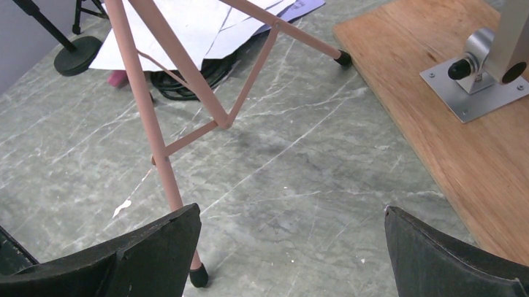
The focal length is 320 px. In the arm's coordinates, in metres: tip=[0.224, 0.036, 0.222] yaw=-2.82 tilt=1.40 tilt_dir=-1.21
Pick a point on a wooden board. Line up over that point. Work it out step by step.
Wooden board: pixel (514, 163)
Where the gripper would land: (345, 292)
Gap right in the picture ≈ 0.197 m
Gap up in the picture ≈ 0.125 m
Picture right, in the arm's axes = (cos(yaw), sin(yaw)) = (cos(-2.82), sin(-2.82)) = (-0.949, -0.316)
Picture up, in the arm's axes = (-sin(yaw), cos(yaw)) = (0.316, -0.949)
Move = gap right × picture right + gap up × picture up = 0.197 × (-0.949, -0.316) + 0.125 × (0.316, -0.949) = (-0.147, -0.181) m
New position = tip + move = (0.224, 0.036) + (-0.147, -0.181) = (0.077, -0.145) m
Length of the move = √((-0.147)² + (-0.181)²) = 0.233 m
Lined up before moving (within 0.02 m)? 0.233 ≥ 0.02, so no
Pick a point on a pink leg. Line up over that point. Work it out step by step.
Pink leg: pixel (119, 21)
Where the gripper would land: (345, 292)
Gap right in the picture ≈ -0.147 m
Gap up in the picture ≈ 0.180 m
Picture right, in the arm's axes = (cos(yaw), sin(yaw)) = (cos(-2.82), sin(-2.82)) = (-0.949, -0.316)
Picture up, in the arm's axes = (-sin(yaw), cos(yaw)) = (0.316, -0.949)
Move = gap right × picture right + gap up × picture up = -0.147 × (-0.949, -0.316) + 0.180 × (0.316, -0.949) = (0.196, -0.124) m
New position = tip + move = (0.224, 0.036) + (0.196, -0.124) = (0.420, -0.088) m
Length of the move = √(0.196² + (-0.124)²) = 0.232 m
Lined up before moving (within 0.02 m)? 0.232 ≥ 0.02, so no
